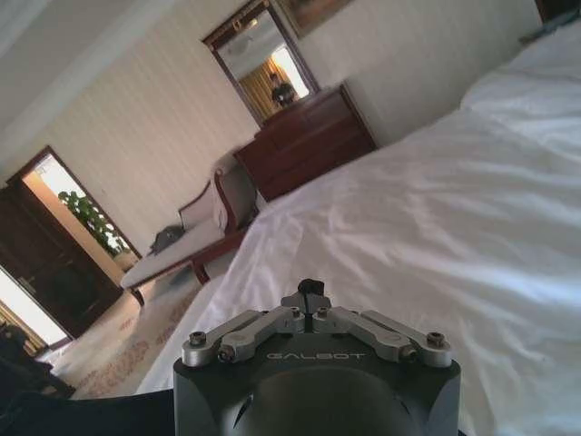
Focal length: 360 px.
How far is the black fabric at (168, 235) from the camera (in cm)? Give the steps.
True size ≈ 44.4 cm
Edge pixels: (150, 248), (181, 227)
Size in pixels = √((181 - 150)² + (248 - 227)²) = 37 px
Distance from the camera = focal length · true size / size in pixels = 360 · 44.4 / 37 = 432.0 cm
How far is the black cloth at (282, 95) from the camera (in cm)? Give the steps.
True size ≈ 20.6 cm
Edge pixels: (276, 102), (292, 86)
Size in pixels = √((292 - 276)² + (102 - 86)²) = 23 px
Distance from the camera = focal length · true size / size in pixels = 360 · 20.6 / 23 = 322.4 cm
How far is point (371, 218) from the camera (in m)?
1.009
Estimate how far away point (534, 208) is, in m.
0.669
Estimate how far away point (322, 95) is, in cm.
296.2
